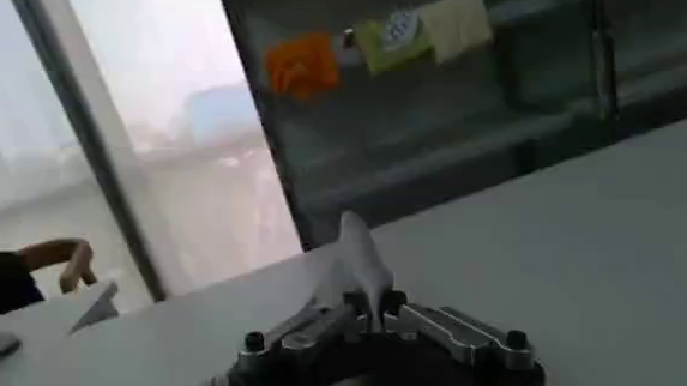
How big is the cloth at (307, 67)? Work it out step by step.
Actual size ≈ 18.3 cm
Endpoints: (269, 76), (336, 61)
Size in pixels = sqrt((336 - 269)^2 + (76 - 61)^2) = 69 px
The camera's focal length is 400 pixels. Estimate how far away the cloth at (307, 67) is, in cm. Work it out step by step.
Depth = focal length * actual size / size in pixels = 400 * 18.3 / 69 = 106.1 cm
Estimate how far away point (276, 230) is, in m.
1.73
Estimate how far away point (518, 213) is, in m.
0.54
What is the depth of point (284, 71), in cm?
104.5
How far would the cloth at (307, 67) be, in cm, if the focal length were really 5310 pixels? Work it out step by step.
Depth = focal length * actual size / size in pixels = 5310 * 18.3 / 69 = 1408.3 cm
